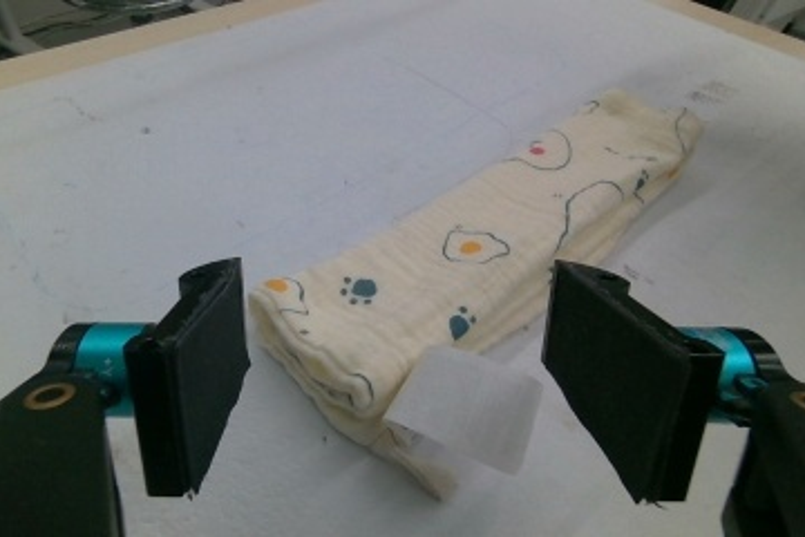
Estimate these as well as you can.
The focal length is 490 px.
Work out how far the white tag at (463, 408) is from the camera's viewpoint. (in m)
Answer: 0.148
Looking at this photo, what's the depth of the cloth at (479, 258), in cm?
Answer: 21.2
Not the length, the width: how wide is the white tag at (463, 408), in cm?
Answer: 4.1
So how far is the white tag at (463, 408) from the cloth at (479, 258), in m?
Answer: 0.082
